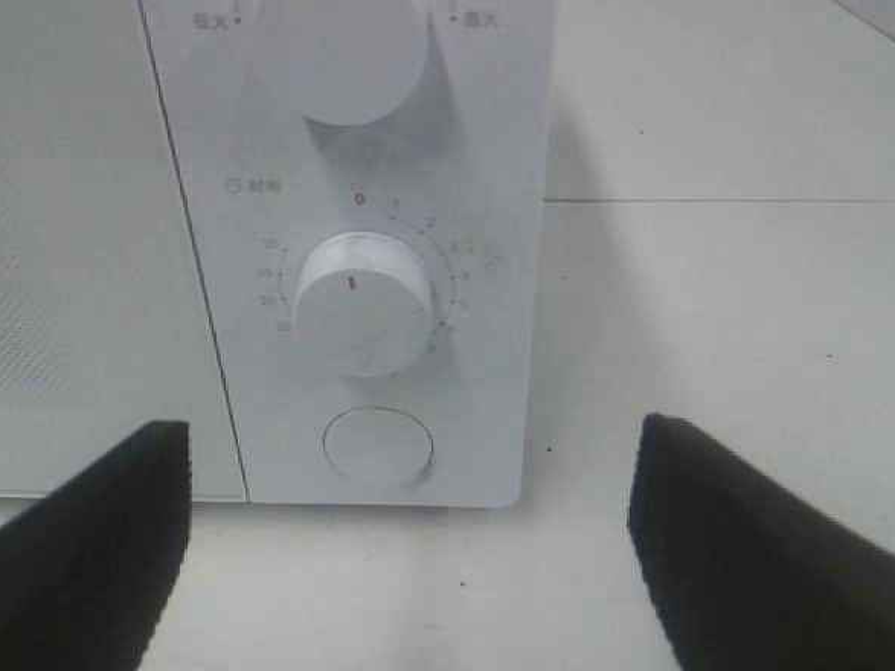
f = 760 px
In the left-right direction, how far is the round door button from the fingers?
That's 0.009 m to the left.
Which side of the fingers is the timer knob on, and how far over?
0.010 m to the left or so.
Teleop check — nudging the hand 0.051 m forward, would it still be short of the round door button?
Yes
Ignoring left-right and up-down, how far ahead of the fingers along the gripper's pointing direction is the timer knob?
0.078 m along the approach axis.
